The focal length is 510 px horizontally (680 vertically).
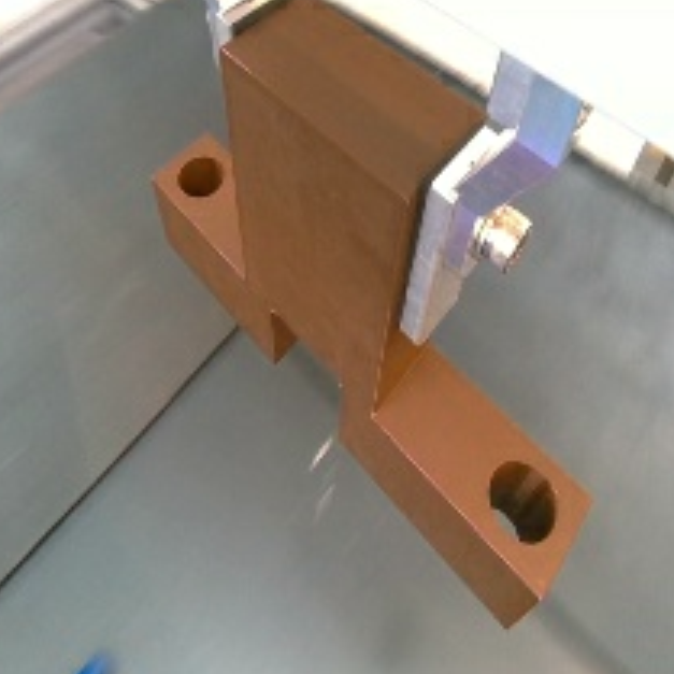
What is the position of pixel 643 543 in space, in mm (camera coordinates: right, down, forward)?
(193, 98, 333)

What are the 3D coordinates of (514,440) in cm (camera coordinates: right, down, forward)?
(5.9, 2.6, 17.4)

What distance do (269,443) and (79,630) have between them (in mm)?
170

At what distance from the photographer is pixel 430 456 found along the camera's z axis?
0.557 ft

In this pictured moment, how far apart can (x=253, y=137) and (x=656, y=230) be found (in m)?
0.29

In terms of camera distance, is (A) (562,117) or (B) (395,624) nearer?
(A) (562,117)

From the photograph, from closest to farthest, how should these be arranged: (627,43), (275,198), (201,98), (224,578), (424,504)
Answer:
(627,43)
(275,198)
(424,504)
(224,578)
(201,98)

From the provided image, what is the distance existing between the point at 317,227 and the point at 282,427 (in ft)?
0.95

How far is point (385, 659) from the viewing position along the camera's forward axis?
0.35 metres

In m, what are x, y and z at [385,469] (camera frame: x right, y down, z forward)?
(0.017, 0.036, 0.185)

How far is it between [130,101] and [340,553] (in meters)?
0.31

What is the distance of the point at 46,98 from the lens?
35.2cm

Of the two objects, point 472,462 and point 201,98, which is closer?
point 472,462

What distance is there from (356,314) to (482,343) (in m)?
0.24

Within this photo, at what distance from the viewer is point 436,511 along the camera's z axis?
0.17 meters

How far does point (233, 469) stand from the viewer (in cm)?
40.3

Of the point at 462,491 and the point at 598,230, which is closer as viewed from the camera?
the point at 462,491

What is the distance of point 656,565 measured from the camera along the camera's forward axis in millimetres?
330

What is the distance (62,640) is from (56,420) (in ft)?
0.38

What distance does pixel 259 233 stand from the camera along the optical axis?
0.562ft

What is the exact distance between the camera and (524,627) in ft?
1.18

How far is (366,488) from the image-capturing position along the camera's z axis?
40.0 centimetres

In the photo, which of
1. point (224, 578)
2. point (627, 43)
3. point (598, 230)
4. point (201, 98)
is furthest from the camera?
point (201, 98)
